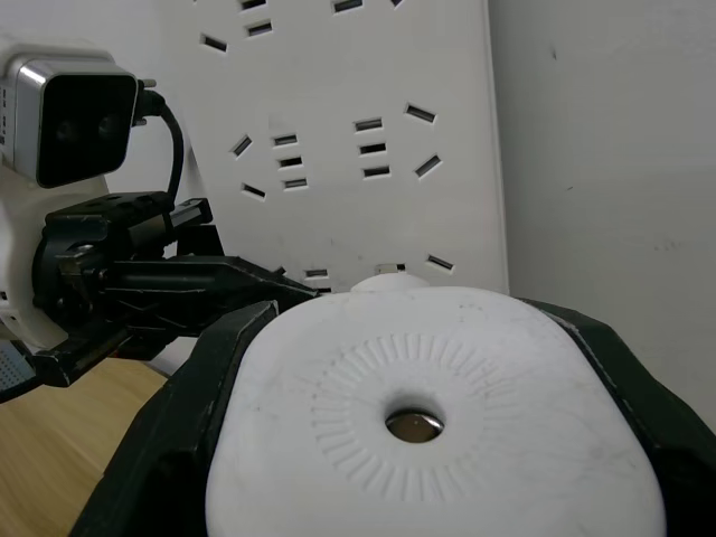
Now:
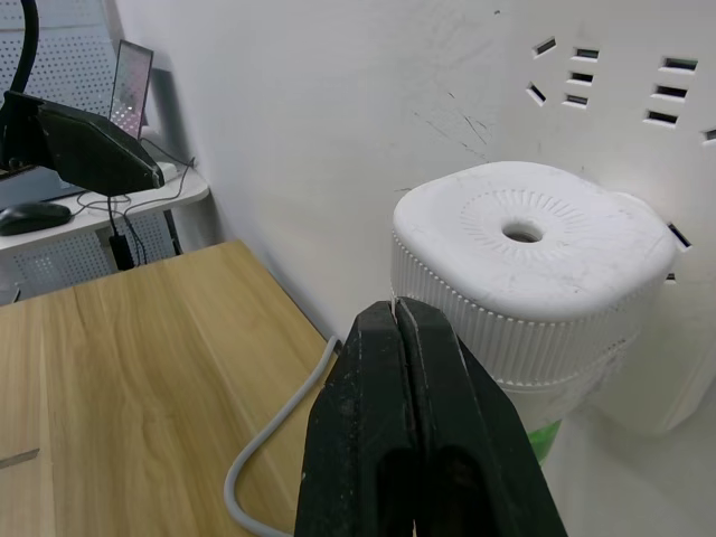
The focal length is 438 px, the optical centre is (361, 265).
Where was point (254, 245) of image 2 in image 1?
hidden
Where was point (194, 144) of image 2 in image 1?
hidden
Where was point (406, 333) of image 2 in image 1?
on the gripper
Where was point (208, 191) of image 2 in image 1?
hidden
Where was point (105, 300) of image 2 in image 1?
out of view
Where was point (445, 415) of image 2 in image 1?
on the gripper
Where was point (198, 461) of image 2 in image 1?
out of view
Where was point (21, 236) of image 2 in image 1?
out of view
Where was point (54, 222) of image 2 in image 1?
out of view
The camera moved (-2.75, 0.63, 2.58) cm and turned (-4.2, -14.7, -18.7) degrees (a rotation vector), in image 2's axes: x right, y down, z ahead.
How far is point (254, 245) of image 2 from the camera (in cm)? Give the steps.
In image 1: hidden, so can't triangulate
Estimated depth ≈ 66.7 cm
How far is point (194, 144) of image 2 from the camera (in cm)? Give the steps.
In image 1: hidden, so can't triangulate
Estimated depth ≈ 84.7 cm
